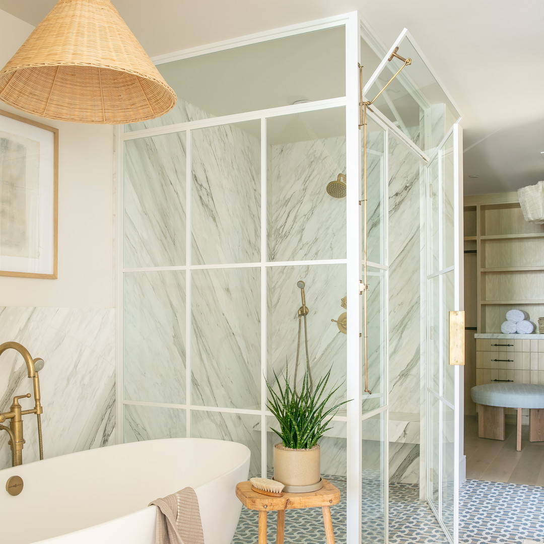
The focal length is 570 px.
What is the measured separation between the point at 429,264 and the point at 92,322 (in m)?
1.96

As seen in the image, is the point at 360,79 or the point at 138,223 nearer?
the point at 360,79

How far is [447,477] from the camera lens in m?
3.01

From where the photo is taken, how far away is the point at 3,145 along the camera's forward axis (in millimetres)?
2516

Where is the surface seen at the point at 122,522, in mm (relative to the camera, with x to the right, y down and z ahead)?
(-447, 747, 1685)

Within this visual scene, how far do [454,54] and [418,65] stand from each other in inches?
14.5

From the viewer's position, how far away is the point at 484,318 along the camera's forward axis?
7043 mm

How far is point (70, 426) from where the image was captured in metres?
2.78

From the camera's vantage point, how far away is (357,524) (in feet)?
8.16

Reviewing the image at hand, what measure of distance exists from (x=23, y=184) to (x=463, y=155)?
3930 mm

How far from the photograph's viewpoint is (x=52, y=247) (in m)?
2.73

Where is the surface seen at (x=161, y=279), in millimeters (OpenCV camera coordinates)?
(-589, 42, 3025)

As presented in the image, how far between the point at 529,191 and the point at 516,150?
893 millimetres

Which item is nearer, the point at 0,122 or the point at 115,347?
the point at 0,122

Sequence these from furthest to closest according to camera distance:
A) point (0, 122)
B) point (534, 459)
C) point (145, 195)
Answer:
point (534, 459) > point (145, 195) > point (0, 122)

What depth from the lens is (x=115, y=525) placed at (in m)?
1.67

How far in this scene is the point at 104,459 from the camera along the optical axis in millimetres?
2547

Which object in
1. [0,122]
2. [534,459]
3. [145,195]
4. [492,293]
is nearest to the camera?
[0,122]

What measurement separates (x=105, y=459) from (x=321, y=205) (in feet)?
4.99

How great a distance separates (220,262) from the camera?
9.37 feet

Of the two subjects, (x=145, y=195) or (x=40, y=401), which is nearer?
(x=40, y=401)

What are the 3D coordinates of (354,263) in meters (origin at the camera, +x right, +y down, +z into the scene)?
(0.37, -0.04, 2.56)

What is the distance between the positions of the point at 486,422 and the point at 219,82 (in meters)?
4.37
